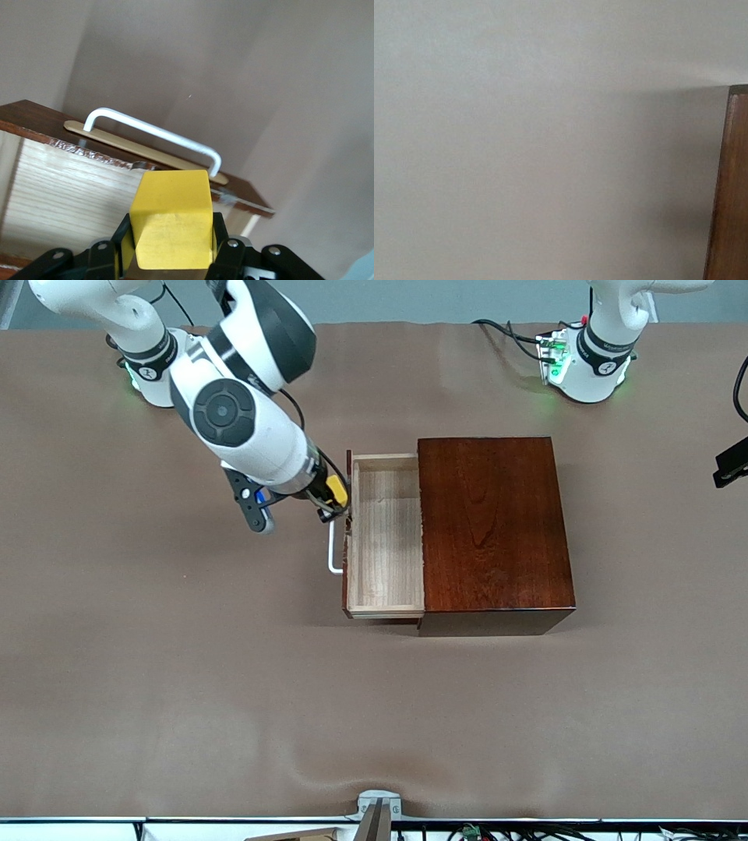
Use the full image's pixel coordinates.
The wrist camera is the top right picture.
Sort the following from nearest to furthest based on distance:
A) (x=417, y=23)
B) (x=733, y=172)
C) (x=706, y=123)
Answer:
(x=733, y=172) → (x=706, y=123) → (x=417, y=23)

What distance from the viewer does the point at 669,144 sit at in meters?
0.577

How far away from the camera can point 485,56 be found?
0.599m

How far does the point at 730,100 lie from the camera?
0.551 metres

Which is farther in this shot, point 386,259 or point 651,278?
point 386,259

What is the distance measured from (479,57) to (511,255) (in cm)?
29.0

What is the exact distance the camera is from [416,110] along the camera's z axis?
621 millimetres

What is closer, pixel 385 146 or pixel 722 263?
pixel 722 263

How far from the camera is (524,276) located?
24.77 inches

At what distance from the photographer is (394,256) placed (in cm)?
65.3

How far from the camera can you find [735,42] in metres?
0.550

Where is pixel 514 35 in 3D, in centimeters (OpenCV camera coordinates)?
(-6.0, -13.8, 59.0)

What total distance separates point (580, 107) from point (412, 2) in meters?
0.263

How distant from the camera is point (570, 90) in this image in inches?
23.16

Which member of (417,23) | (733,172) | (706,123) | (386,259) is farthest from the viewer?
(386,259)

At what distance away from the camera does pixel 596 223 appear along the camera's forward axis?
23.80 inches

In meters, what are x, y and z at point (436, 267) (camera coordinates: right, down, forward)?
(-0.190, 0.197, 0.647)

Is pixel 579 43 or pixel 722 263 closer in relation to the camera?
pixel 722 263

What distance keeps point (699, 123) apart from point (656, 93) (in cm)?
7.2

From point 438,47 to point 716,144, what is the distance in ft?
1.330

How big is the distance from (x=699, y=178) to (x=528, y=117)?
0.844 feet

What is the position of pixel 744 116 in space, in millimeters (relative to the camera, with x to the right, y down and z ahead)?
(217, -29, 478)

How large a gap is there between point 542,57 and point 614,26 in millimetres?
105
